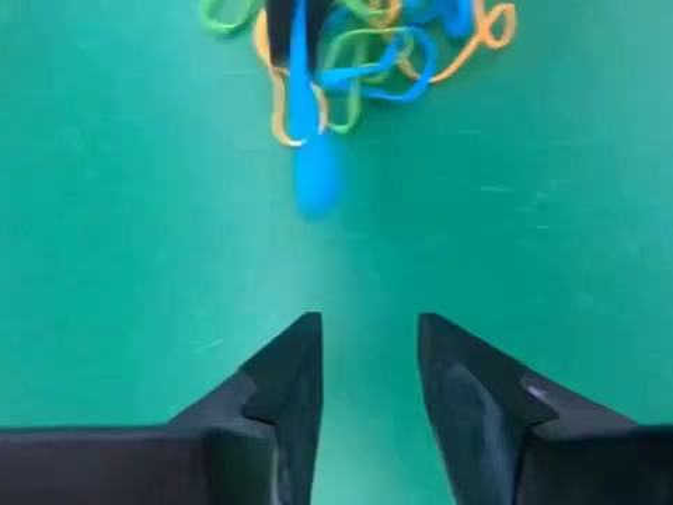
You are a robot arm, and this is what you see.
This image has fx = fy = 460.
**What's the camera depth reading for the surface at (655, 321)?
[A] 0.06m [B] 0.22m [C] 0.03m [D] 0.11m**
[B] 0.22m

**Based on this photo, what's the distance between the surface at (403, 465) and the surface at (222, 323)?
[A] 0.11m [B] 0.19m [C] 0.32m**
[A] 0.11m

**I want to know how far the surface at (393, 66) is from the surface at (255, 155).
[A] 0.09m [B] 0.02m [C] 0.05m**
[A] 0.09m

